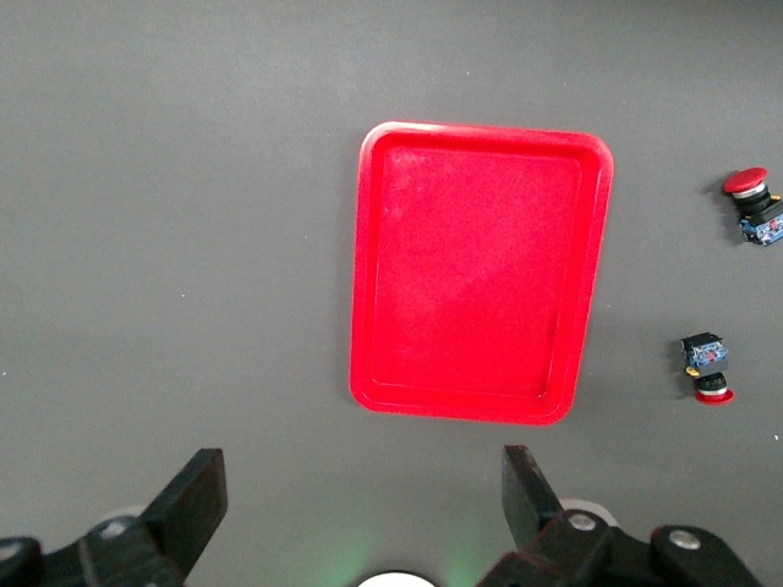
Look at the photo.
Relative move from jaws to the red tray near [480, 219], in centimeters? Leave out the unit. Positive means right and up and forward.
+10.5, +11.8, +38.0

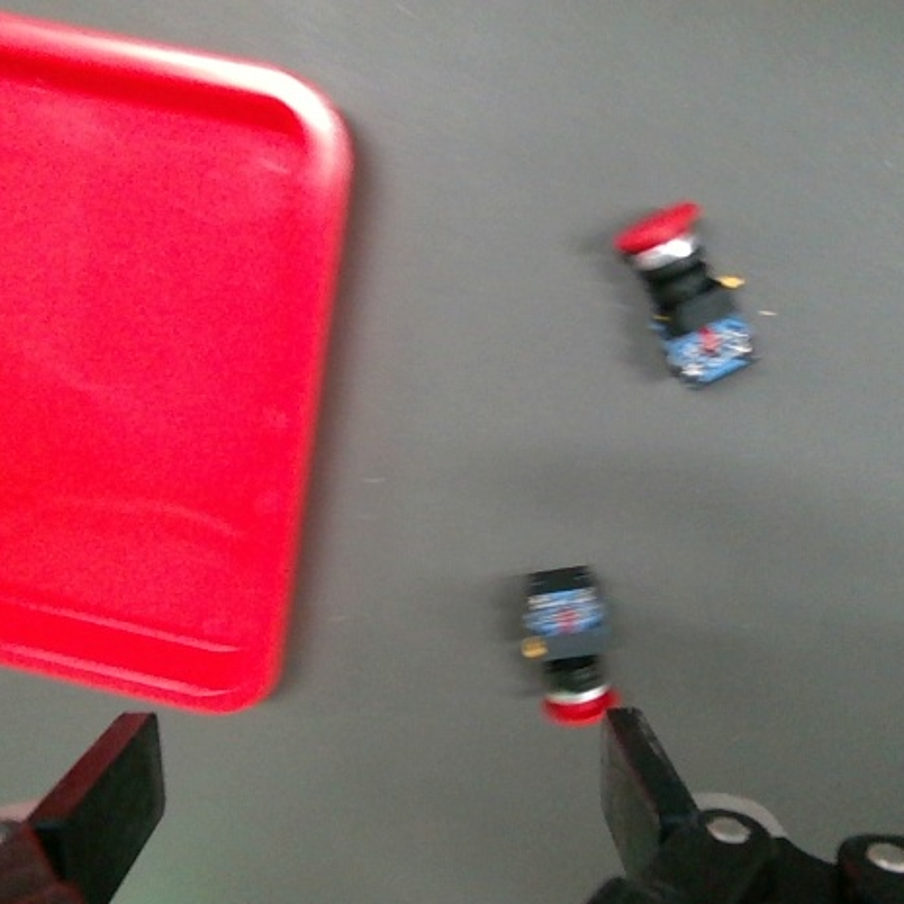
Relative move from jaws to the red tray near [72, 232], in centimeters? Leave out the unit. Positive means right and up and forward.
-17.5, +16.7, +23.6

